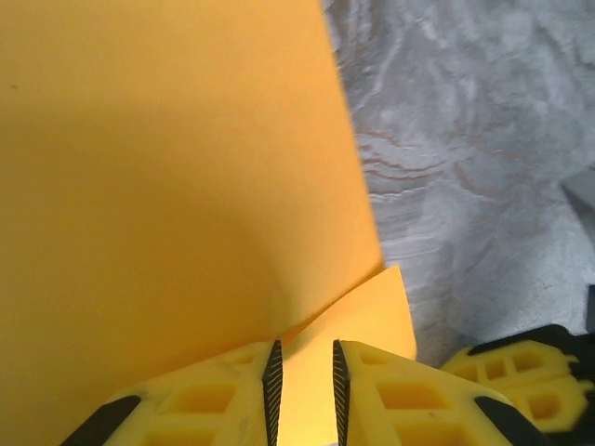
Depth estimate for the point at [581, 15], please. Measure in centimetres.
17.1 cm
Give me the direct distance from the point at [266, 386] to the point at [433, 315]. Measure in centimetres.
10.3 cm
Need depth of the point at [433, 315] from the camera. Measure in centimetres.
15.0 cm
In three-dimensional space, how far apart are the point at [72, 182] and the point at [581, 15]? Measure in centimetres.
22.3 cm
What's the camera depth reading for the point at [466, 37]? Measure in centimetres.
12.6 cm
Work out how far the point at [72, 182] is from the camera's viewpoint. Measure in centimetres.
6.6 cm
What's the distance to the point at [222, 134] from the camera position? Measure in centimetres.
8.0 cm
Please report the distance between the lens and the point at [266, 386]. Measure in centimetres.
6.8 cm
